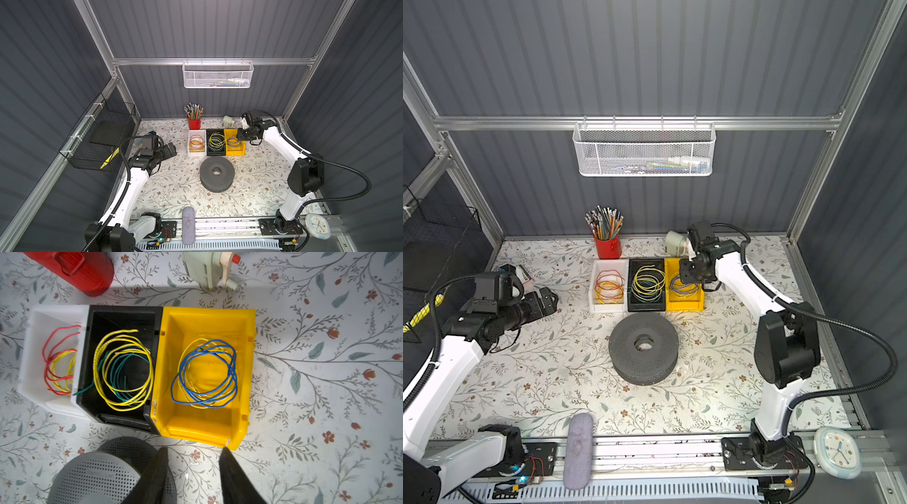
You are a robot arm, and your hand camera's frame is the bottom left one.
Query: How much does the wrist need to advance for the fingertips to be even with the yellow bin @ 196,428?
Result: 9.5 centimetres.
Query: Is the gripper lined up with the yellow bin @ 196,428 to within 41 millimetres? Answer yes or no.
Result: No.
